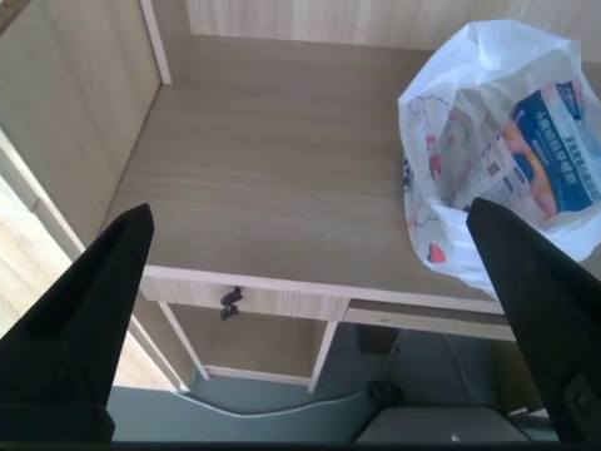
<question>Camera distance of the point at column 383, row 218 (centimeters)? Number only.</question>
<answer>52.1</answer>
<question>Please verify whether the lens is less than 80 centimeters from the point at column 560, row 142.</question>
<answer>Yes</answer>
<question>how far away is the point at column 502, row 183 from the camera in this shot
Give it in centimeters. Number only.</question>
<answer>46.9</answer>
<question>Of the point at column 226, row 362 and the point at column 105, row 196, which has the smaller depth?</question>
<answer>point at column 105, row 196</answer>
